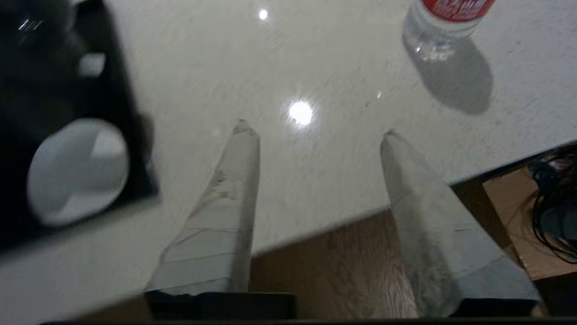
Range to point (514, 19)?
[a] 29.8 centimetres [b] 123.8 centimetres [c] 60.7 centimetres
[a]
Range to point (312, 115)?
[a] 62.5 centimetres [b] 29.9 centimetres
[b]
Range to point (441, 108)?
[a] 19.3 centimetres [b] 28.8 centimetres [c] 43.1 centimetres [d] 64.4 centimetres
[b]
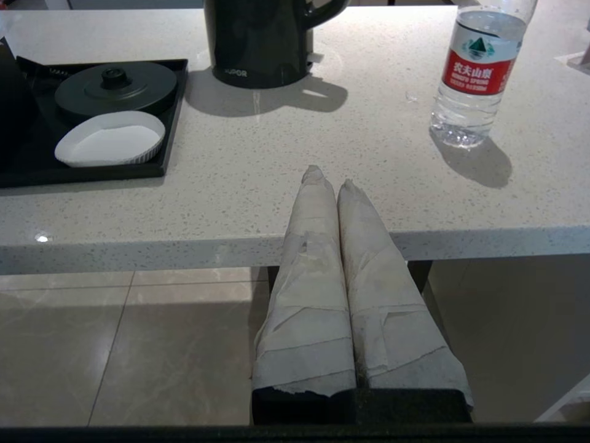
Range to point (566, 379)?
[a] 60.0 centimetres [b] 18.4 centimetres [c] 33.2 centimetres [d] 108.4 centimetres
[a]
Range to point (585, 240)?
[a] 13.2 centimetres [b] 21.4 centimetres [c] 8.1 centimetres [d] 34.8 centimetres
[d]
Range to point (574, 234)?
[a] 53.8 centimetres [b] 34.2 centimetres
[b]
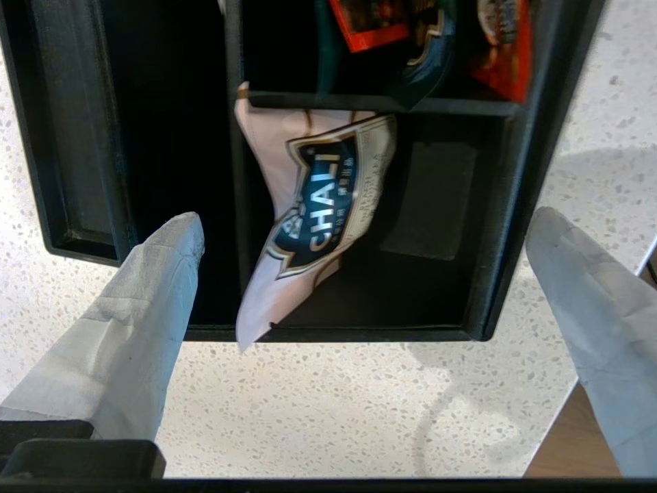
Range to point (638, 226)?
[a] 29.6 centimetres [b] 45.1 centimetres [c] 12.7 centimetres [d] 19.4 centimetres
[d]
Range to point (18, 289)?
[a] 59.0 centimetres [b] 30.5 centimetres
[b]
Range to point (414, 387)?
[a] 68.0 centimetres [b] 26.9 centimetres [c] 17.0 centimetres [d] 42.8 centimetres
[b]
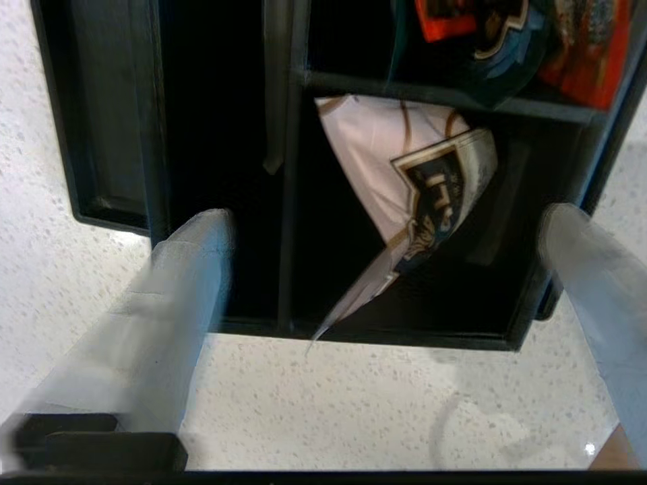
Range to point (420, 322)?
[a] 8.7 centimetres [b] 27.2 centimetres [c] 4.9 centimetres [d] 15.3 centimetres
[d]
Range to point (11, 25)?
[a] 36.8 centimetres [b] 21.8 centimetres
[b]
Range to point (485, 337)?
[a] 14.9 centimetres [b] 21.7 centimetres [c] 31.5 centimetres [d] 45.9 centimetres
[a]
